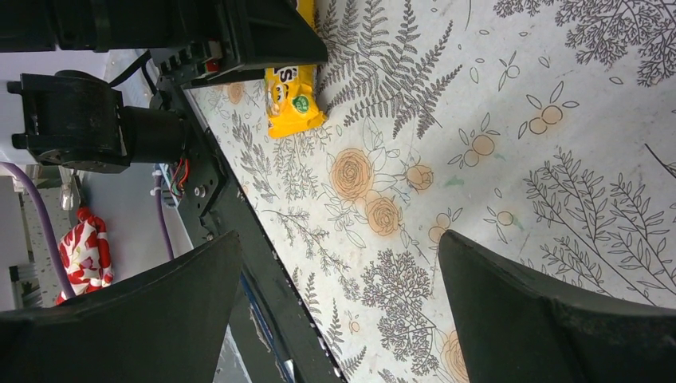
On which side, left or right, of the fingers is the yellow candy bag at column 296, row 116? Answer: left
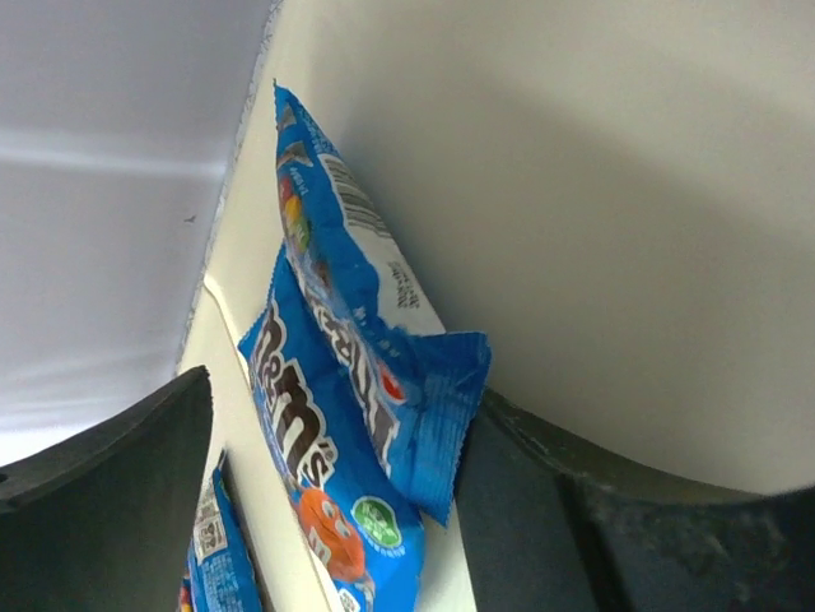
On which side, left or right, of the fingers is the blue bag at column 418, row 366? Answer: right
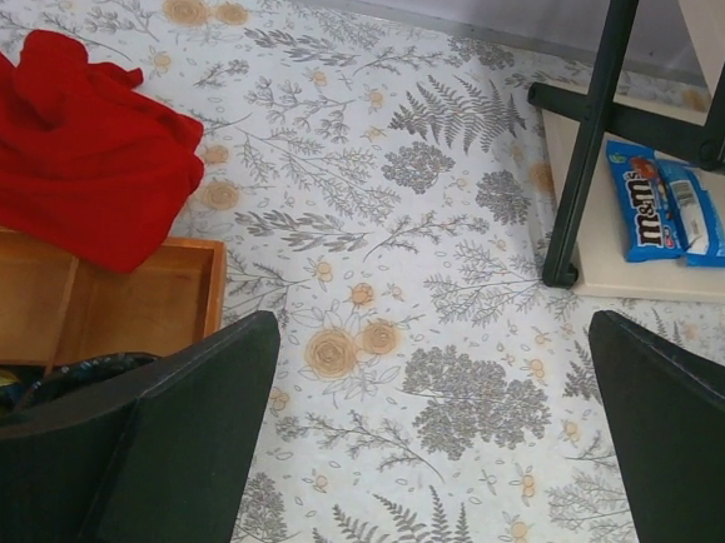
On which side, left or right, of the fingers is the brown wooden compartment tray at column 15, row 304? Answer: left
